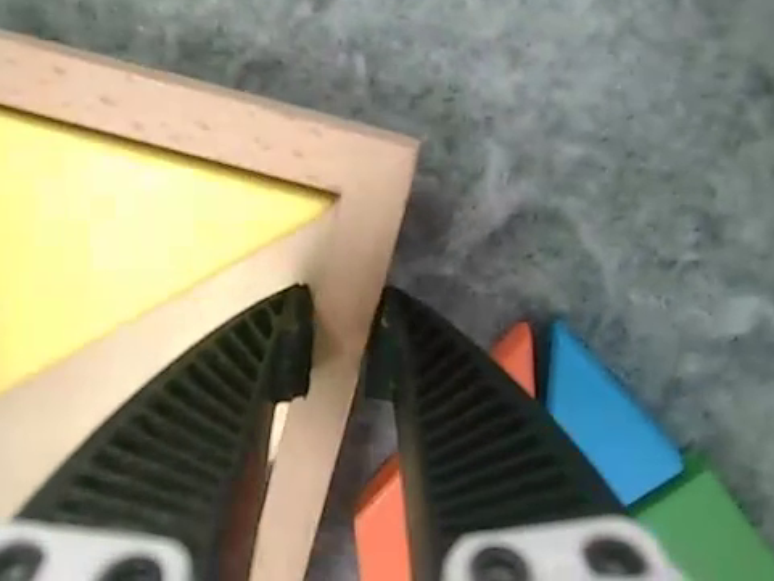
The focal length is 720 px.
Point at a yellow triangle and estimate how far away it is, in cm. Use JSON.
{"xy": [69, 229], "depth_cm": 11.6}
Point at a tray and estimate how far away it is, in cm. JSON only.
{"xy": [100, 92], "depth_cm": 11.1}
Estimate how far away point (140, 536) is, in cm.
7.4
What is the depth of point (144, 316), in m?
0.129
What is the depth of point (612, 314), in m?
0.132
